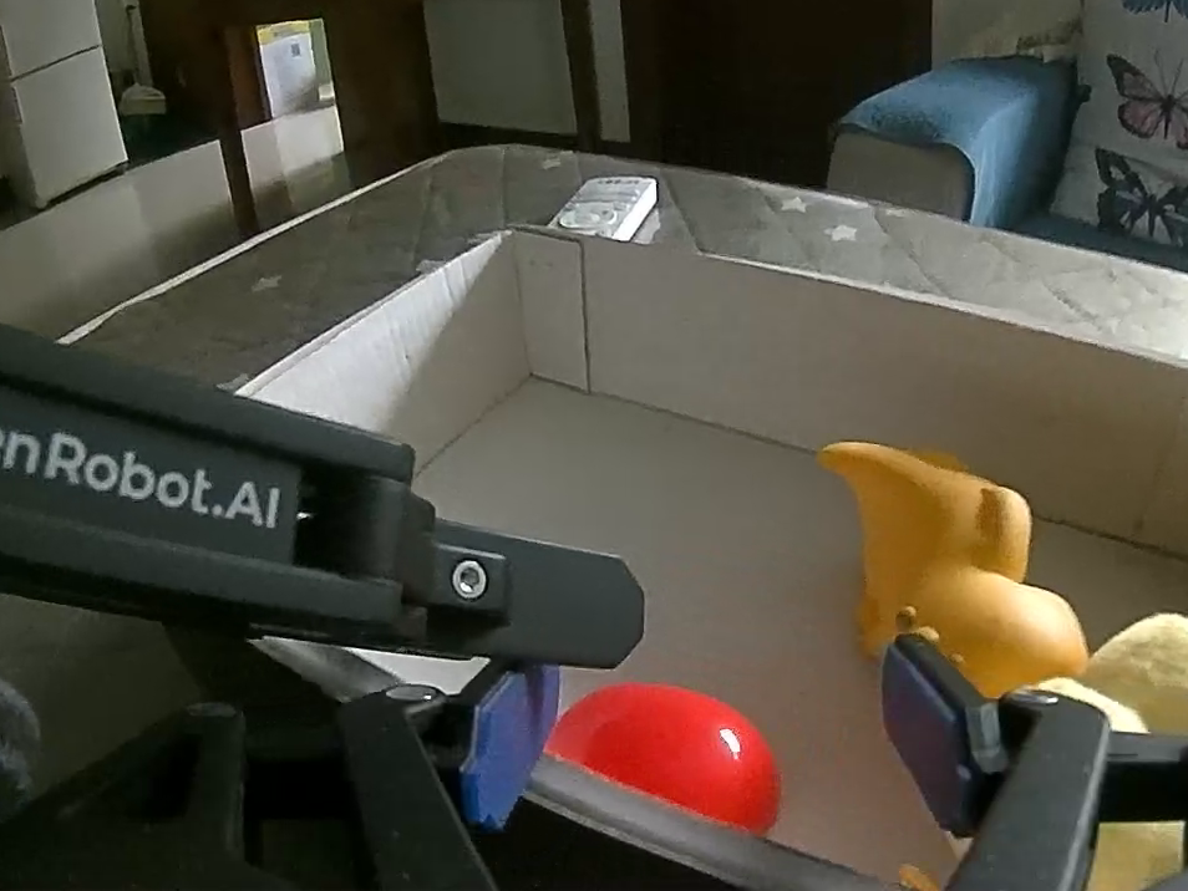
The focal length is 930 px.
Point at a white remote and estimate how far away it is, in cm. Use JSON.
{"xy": [609, 209], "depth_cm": 52.0}
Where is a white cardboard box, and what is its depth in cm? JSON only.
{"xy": [1132, 365], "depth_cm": 25.6}
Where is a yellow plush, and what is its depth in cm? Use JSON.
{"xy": [1169, 663], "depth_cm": 17.3}
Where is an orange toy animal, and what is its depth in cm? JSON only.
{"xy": [958, 564], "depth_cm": 21.8}
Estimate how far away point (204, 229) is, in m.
2.904
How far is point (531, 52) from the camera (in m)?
2.488
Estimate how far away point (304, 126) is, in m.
3.593
